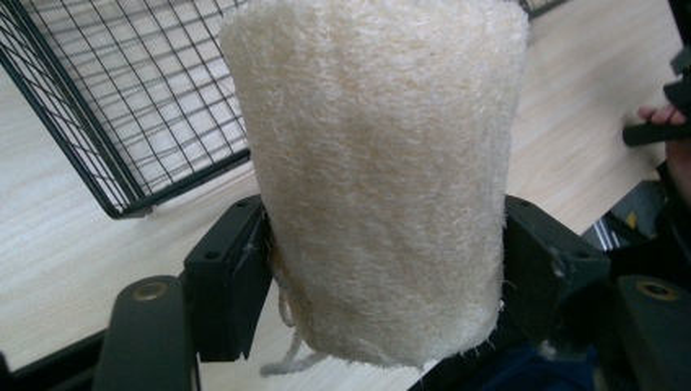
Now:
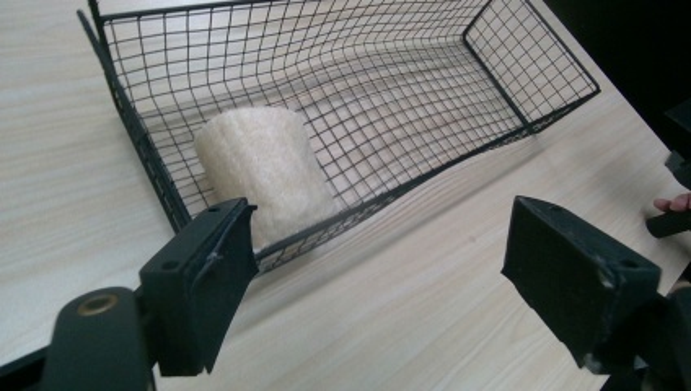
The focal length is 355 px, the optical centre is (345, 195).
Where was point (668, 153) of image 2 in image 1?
[680, 49]
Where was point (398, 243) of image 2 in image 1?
hidden
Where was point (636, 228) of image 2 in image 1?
[611, 136]
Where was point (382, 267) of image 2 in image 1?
hidden
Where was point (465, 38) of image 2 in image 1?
out of view
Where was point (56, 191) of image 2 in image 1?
out of view
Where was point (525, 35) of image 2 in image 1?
out of view
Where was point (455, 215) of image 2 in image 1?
hidden
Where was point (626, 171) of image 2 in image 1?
[624, 70]
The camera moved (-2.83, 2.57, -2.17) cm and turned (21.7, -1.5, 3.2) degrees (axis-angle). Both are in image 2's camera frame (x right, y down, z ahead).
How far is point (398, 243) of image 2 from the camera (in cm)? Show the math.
Same point in image 1: hidden, so can't triangulate
Depth ≈ 27.0 cm
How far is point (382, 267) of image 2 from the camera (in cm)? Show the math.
Same point in image 1: hidden, so can't triangulate
Depth ≈ 25.7 cm
